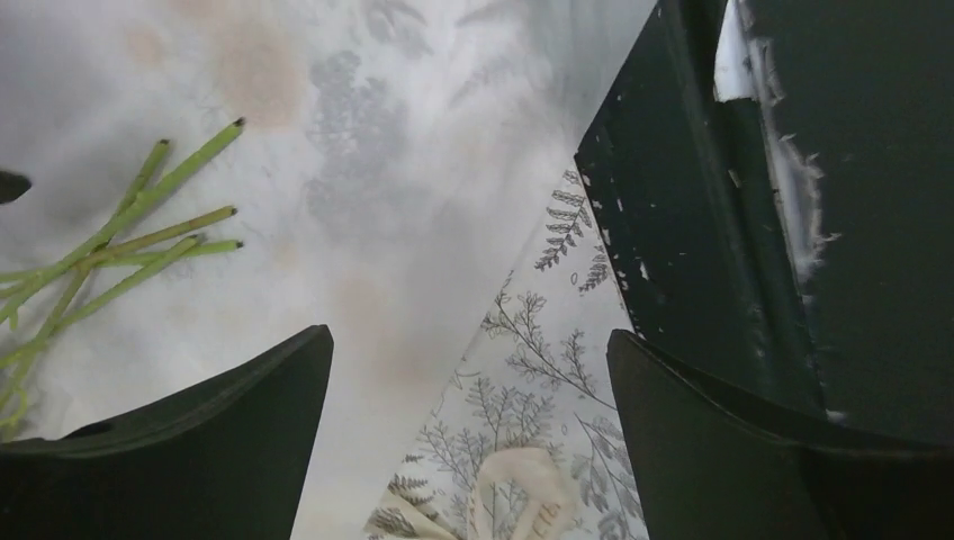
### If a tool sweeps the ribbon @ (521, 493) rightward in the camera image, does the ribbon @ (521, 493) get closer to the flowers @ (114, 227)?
no

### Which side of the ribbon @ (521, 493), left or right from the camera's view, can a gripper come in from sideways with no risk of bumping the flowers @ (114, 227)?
right

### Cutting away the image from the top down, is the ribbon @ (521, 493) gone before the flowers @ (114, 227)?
no

